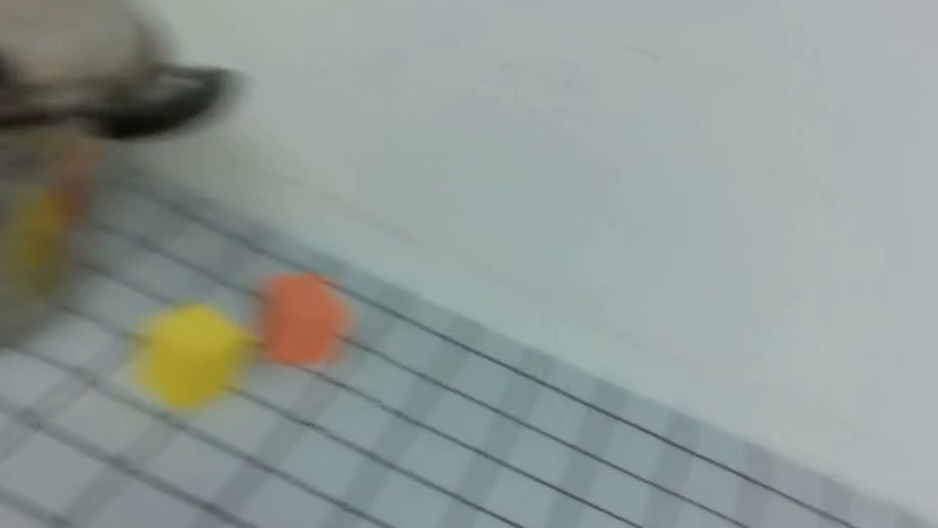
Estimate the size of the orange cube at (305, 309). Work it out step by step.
True size ≈ 4.8 cm
Opposite edges: (305, 273), (305, 363)
Size in the image = 363 - 273 = 90 px
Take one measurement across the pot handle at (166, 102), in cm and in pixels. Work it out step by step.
True size ≈ 2.3 cm
Opposite edges: (153, 78), (180, 127)
Size in the image = sqrt((180 - 153)^2 + (127 - 78)^2) = 56 px
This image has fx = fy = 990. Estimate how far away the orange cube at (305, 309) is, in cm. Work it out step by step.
Depth = focal length * true size / size in the image = 990 * 4.8 / 90 = 52.8 cm
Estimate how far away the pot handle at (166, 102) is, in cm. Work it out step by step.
Depth = focal length * true size / size in the image = 990 * 2.3 / 56 = 40.7 cm
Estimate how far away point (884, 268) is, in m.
0.519
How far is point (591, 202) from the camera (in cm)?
55.4
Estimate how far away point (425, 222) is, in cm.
59.7
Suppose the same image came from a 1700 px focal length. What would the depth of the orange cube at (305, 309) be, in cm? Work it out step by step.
Depth = focal length * true size / size in the image = 1700 * 4.8 / 90 = 90.7 cm
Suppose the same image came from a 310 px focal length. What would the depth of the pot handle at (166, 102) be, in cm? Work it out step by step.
Depth = focal length * true size / size in the image = 310 * 2.3 / 56 = 12.7 cm
